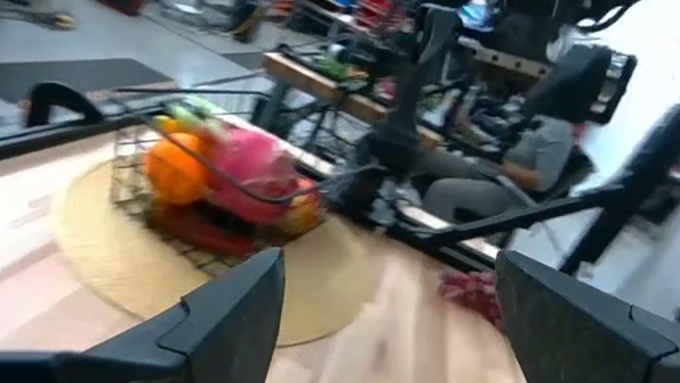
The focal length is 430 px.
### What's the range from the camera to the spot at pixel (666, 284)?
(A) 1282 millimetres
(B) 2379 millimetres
B

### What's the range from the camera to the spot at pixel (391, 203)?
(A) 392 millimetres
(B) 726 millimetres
B

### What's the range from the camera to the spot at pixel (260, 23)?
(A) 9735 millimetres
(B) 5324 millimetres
B

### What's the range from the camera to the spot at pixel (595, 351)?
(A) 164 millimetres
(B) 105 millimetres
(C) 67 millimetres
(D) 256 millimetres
C

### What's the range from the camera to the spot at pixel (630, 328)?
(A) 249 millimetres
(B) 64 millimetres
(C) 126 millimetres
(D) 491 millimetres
B

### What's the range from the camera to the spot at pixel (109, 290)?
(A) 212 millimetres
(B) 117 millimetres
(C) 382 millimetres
C

